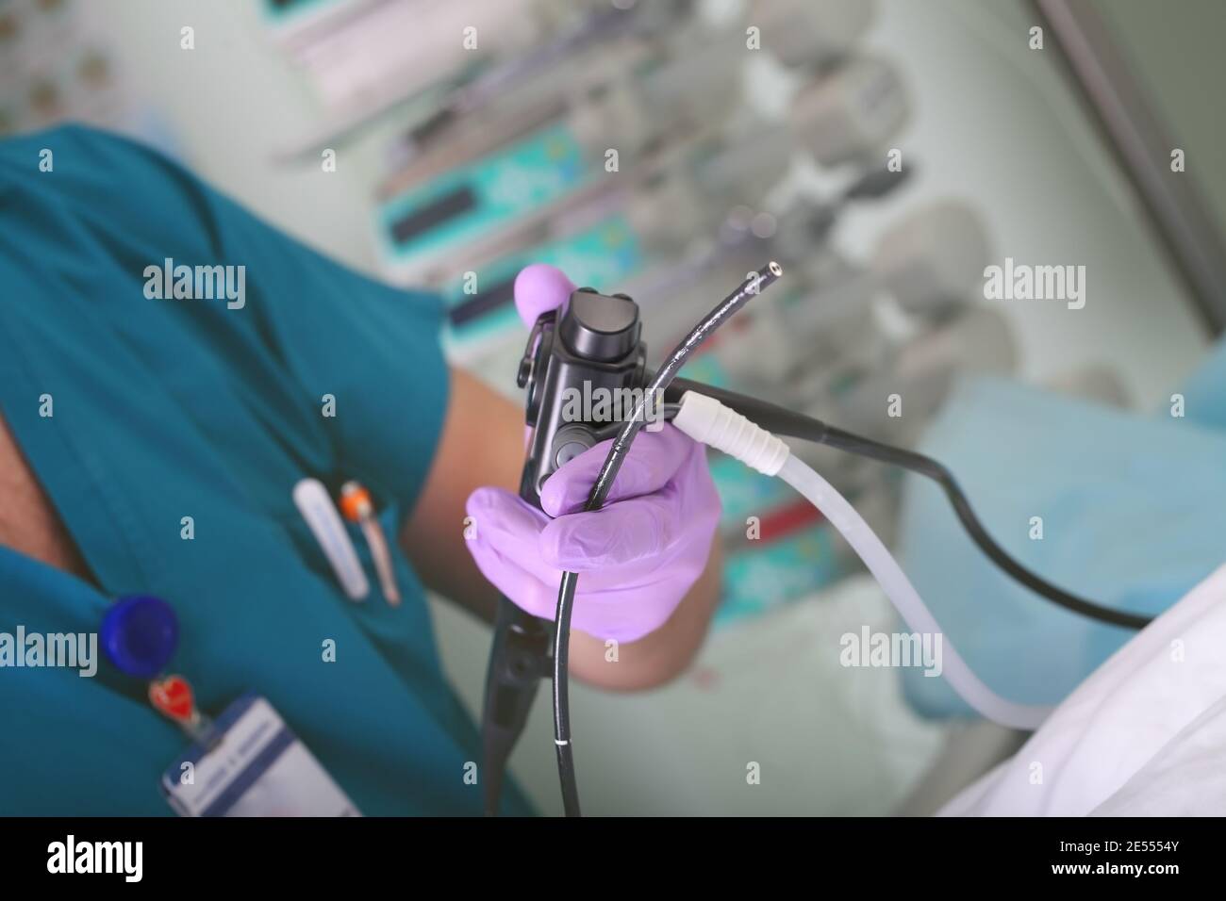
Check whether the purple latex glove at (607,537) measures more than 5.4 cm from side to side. yes
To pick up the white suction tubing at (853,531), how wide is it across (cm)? 1.0 cm
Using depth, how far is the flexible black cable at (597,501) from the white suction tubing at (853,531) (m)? 0.124 m
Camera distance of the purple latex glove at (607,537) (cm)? 56.4 cm
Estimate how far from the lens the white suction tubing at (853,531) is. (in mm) 619 mm
